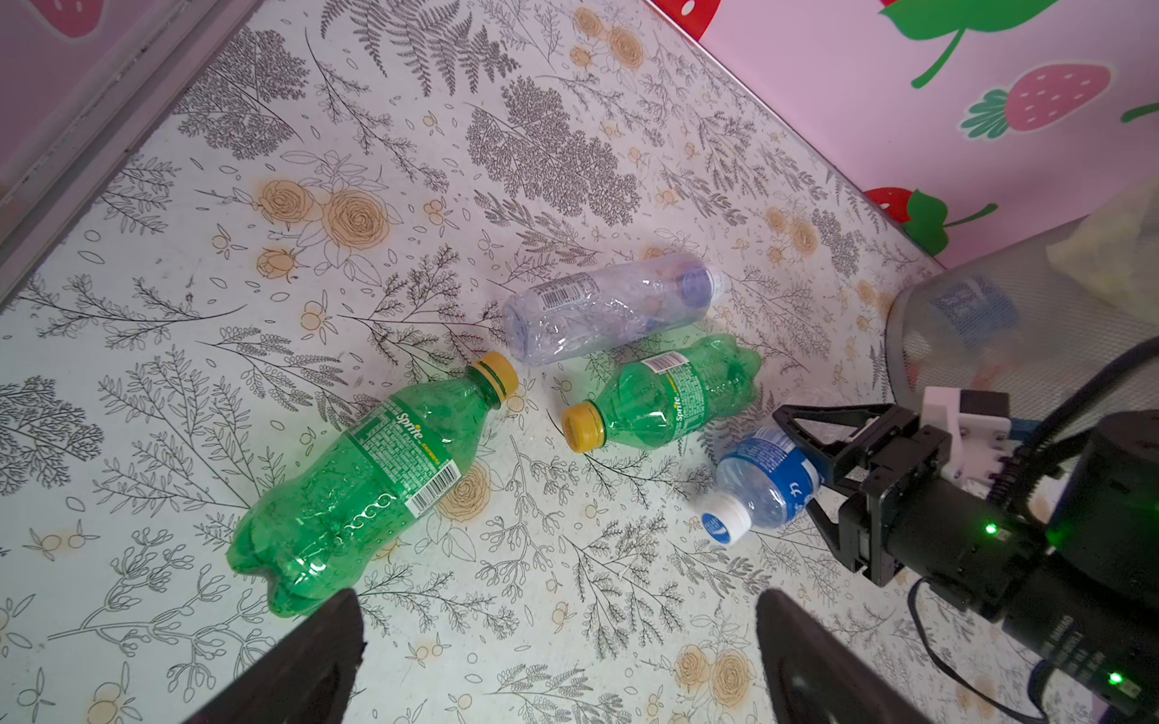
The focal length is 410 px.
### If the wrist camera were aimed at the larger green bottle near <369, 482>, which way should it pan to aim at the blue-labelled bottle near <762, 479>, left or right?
right

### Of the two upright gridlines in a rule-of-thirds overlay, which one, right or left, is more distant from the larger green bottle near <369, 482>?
right

